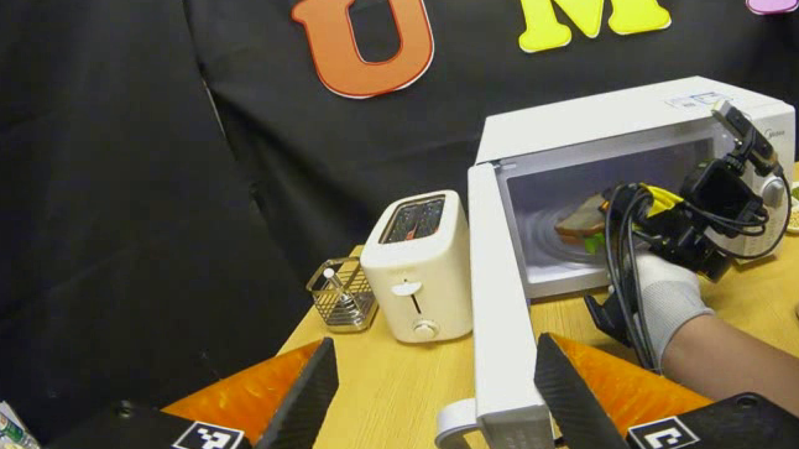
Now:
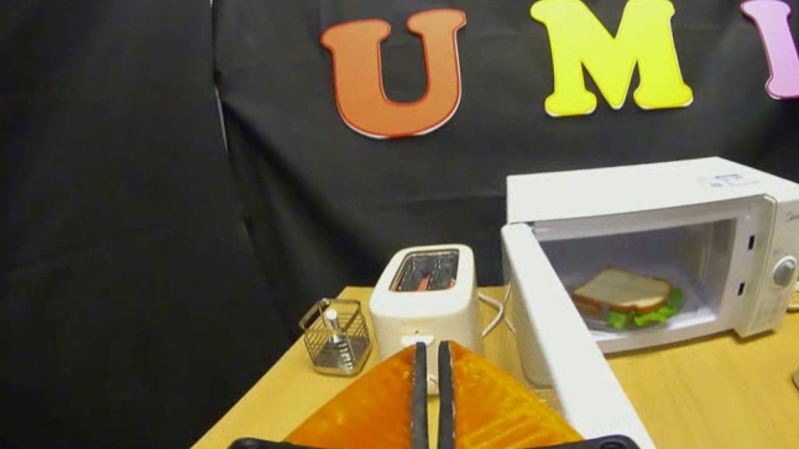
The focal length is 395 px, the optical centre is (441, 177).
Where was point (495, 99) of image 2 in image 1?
[469, 44]
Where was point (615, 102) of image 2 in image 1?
[590, 31]
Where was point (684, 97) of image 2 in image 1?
[662, 19]
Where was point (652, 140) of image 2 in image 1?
[634, 65]
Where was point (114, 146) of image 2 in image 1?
[117, 151]
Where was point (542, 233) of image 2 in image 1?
[510, 170]
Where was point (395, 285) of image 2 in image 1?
[385, 237]
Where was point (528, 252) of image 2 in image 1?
[488, 192]
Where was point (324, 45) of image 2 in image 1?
[296, 20]
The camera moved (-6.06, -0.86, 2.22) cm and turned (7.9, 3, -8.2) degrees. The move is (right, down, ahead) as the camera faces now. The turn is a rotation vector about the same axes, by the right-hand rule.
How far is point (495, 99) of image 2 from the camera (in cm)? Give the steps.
Same point in image 1: (469, 44)
Lens distortion: too large to triangulate
Depth ~ 79.7 cm
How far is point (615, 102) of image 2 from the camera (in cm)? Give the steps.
Same point in image 1: (590, 31)
Lens distortion: too large to triangulate
Depth ~ 78.2 cm
